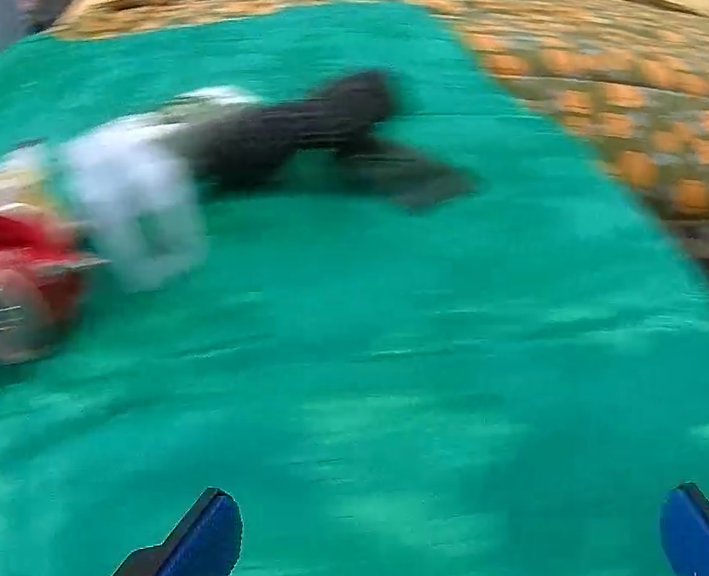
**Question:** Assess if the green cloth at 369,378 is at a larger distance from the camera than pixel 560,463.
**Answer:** Yes

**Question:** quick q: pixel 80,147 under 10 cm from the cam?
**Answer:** No

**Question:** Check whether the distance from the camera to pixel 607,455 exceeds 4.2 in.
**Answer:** Yes

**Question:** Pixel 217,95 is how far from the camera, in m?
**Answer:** ~0.339 m

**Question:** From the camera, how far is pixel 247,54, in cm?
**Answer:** ~53.4 cm

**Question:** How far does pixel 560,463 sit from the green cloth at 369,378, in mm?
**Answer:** ~76 mm

